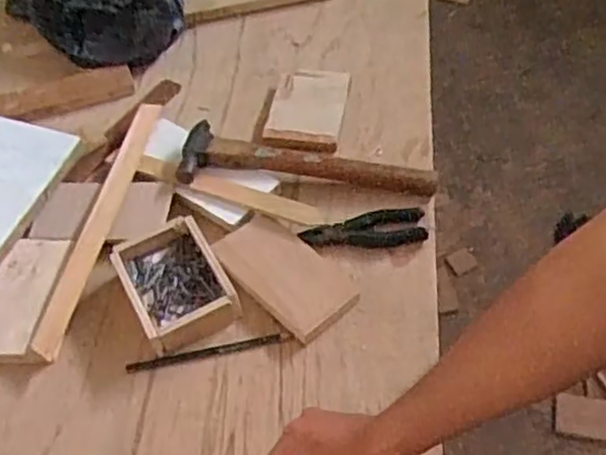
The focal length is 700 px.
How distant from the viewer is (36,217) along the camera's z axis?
84.2 centimetres

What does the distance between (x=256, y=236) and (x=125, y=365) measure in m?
0.193

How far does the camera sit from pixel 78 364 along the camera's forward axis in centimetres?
73.4

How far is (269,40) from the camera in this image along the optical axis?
3.392 ft

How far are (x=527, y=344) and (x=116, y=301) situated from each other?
0.477m

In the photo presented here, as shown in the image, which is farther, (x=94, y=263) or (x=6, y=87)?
(x=6, y=87)

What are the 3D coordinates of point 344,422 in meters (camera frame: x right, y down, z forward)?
(0.034, 0.157, 0.564)

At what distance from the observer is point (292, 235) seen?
79.5 centimetres

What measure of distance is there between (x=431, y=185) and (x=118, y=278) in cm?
36.9

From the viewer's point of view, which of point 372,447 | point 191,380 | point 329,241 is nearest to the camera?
point 372,447

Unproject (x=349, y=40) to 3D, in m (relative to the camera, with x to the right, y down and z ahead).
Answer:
(0.070, -0.276, 1.034)

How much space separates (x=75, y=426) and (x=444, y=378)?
0.384 m

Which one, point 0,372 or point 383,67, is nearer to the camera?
point 0,372

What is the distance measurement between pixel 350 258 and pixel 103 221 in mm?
290

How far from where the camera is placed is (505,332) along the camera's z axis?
449mm

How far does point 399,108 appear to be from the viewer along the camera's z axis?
0.926 m

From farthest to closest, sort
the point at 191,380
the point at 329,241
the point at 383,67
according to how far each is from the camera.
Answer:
1. the point at 383,67
2. the point at 329,241
3. the point at 191,380

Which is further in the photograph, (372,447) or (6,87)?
(6,87)

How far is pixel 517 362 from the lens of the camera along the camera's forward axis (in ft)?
1.456

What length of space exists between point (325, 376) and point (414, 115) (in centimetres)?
38.3

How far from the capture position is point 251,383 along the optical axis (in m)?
0.707

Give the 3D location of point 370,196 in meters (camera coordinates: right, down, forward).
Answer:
(0.080, -0.037, 0.817)

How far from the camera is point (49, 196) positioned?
85.9cm
